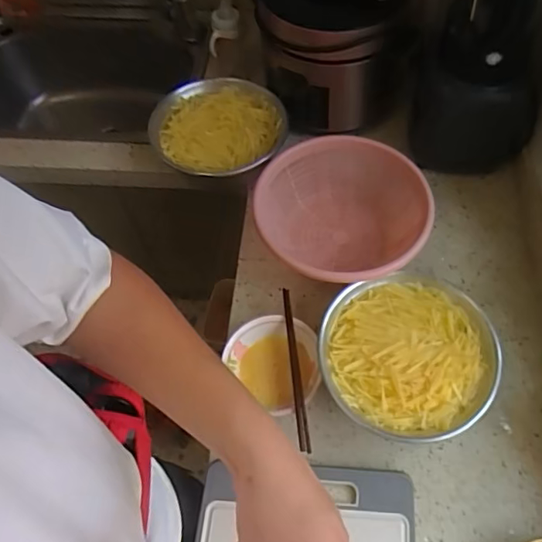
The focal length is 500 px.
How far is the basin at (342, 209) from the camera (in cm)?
86.0
